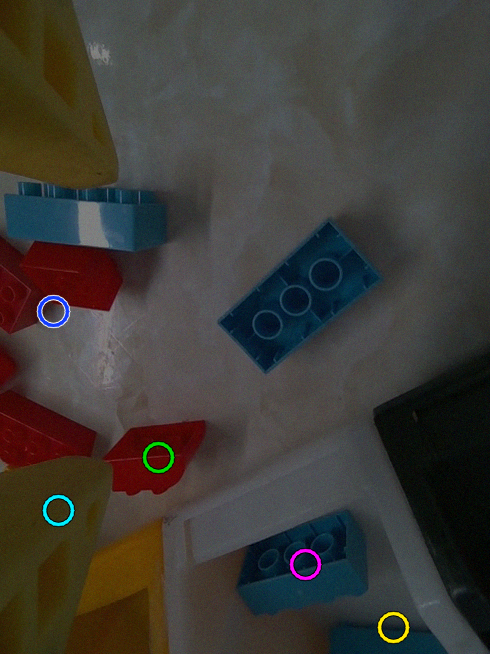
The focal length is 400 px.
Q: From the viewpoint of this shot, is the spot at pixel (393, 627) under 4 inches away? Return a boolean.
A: False
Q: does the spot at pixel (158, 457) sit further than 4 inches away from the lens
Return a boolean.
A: True
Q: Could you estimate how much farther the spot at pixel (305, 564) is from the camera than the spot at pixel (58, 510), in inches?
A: ~5 inches
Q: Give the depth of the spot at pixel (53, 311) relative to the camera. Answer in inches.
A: ~9 inches
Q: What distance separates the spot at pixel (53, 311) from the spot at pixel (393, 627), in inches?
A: ~10 inches
